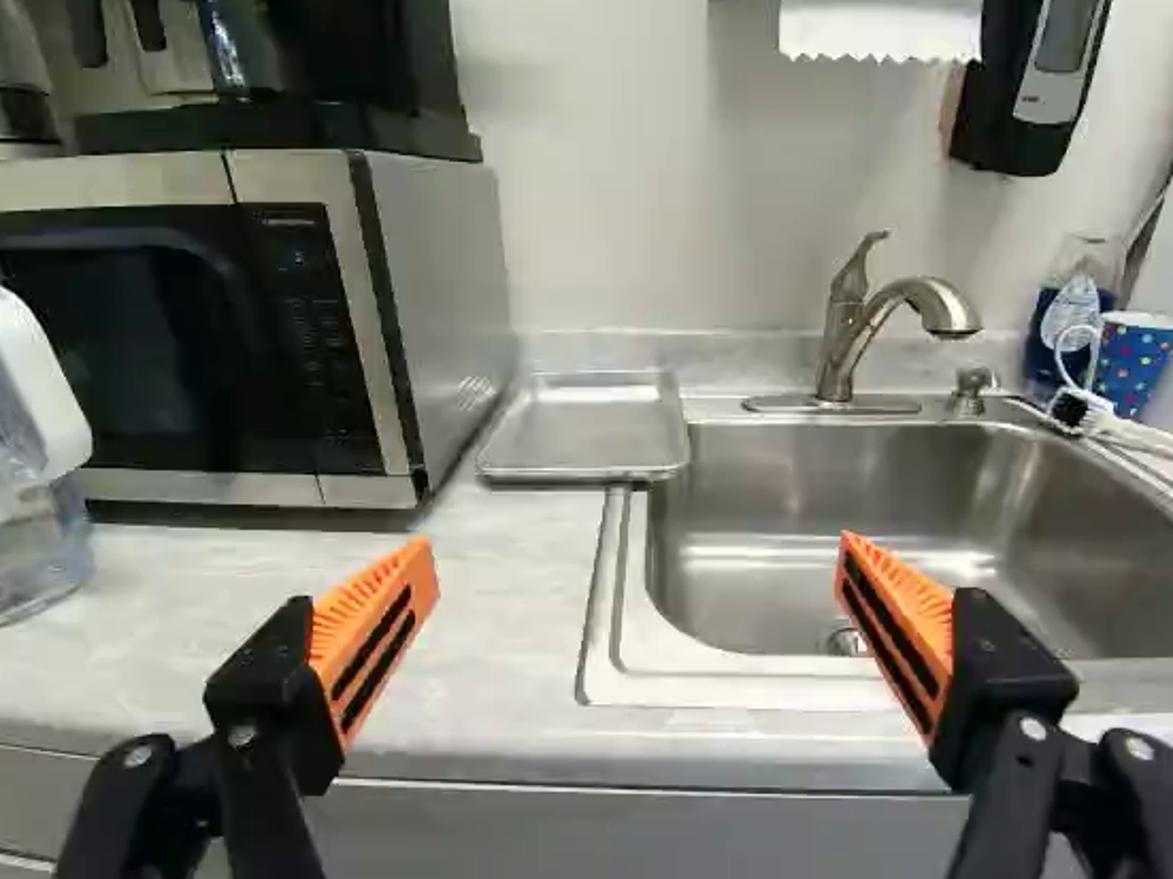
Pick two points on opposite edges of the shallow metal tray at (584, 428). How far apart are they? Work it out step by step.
Physical span ≈ 24.5 cm
Endpoints: (493, 431), (687, 425)
Span in pixels = √((687 − 493)² + (431 − 425)²) = 194 px
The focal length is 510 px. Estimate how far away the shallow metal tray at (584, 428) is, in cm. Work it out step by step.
Distance = focal length × physical span / span in pixels = 510 × 24.5 / 194 = 64.4 cm
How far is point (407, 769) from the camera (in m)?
0.308
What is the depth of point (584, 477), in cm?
55.7
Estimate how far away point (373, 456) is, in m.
0.444
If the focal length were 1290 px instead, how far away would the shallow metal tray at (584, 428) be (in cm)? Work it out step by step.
Distance = focal length × physical span / span in pixels = 1290 × 24.5 / 194 = 162.9 cm
